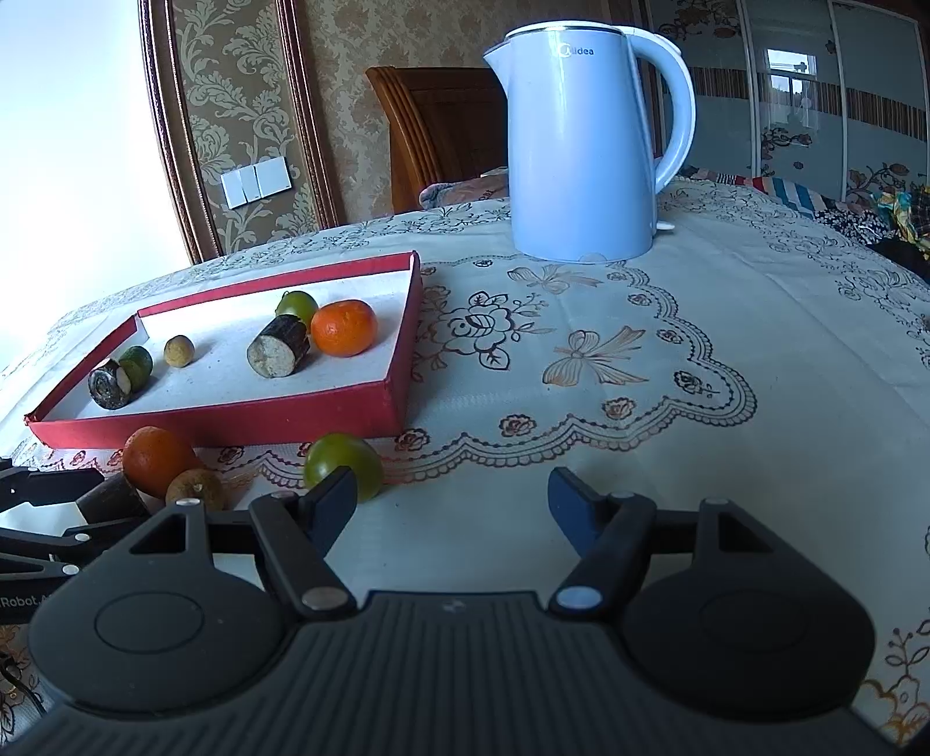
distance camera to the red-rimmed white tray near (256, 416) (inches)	8.0
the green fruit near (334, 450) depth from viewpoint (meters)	0.170
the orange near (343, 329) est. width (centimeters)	4.5
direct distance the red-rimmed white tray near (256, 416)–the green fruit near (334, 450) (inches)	2.5
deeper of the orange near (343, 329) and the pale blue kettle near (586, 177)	pale blue kettle
